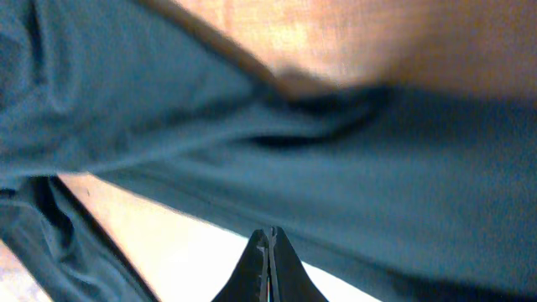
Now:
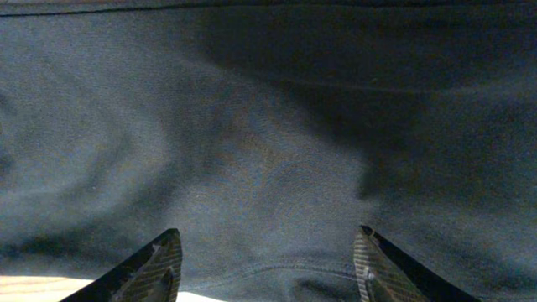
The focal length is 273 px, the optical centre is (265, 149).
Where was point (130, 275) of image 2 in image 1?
on the gripper
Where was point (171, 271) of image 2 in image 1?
on the gripper
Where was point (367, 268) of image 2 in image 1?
on the gripper
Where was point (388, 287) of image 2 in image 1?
on the gripper
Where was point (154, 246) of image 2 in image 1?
on the gripper
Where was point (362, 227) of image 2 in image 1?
on the gripper
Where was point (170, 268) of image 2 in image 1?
on the gripper
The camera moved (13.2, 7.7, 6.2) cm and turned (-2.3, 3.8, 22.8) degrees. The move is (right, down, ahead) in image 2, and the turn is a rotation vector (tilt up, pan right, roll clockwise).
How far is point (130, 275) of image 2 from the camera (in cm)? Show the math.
Same point in image 1: it moves with the camera, so can't triangulate
Depth by eye ≈ 6.2 cm
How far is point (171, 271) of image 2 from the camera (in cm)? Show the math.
Same point in image 1: it moves with the camera, so can't triangulate
Depth by eye ≈ 8.6 cm
